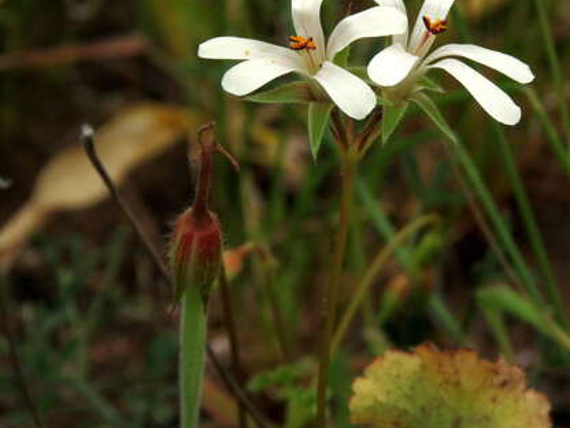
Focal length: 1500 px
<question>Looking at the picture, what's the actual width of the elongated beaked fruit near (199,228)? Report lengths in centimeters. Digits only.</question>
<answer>0.5</answer>
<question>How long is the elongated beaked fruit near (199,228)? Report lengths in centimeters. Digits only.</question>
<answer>2.0</answer>
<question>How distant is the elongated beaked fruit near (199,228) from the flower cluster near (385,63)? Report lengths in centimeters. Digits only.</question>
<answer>2.8</answer>
